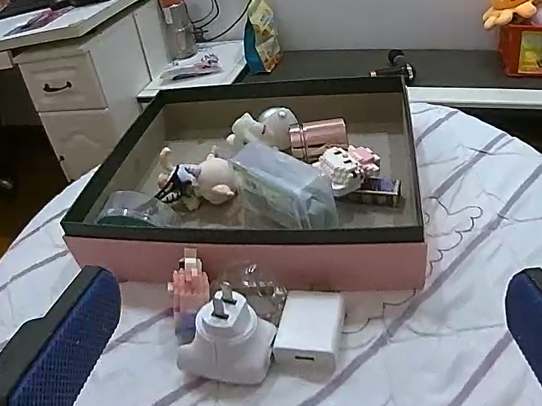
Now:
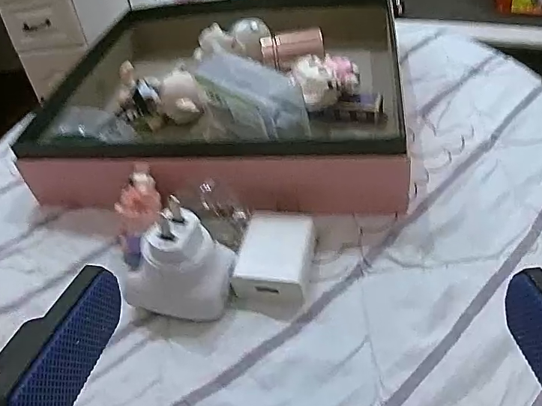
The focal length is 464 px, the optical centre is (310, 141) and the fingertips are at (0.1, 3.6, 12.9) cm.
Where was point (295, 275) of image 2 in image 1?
[328, 345]
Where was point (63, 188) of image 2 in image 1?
[110, 264]
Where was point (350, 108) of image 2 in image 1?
[371, 192]
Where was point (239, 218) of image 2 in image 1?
[278, 296]
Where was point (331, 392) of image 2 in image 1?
out of view
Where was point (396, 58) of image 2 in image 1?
[412, 143]
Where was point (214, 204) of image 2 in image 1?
[255, 284]
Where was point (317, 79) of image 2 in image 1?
[343, 168]
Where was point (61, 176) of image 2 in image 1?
[108, 253]
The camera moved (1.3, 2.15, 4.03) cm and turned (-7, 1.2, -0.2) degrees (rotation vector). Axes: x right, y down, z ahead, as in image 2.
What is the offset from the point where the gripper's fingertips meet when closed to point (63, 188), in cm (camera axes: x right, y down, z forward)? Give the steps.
Same point in image 1: (110, 264)
Lens distortion: too large to triangulate
Estimated depth ≈ 30.4 cm
Right of the camera ≈ -18.1 cm
Down from the camera ≈ 3.4 cm
Offset = (right, down, depth) - fingertips = (-18.1, 3.4, 30.4) - (0.1, 3.6, 12.9) = (-18.2, -0.2, 17.5) cm
Between the fingers? no
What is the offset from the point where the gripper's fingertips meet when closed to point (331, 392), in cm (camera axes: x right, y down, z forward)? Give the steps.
Same point in image 1: out of view, so can't triangulate
Estimated depth ≈ 19.7 cm
Right of the camera ≈ 1.0 cm
Down from the camera ≈ 11.9 cm
Offset = (right, down, depth) - fingertips = (1.0, 11.9, 19.7) - (0.1, 3.6, 12.9) = (0.9, 8.3, 6.8) cm
Between the fingers? no
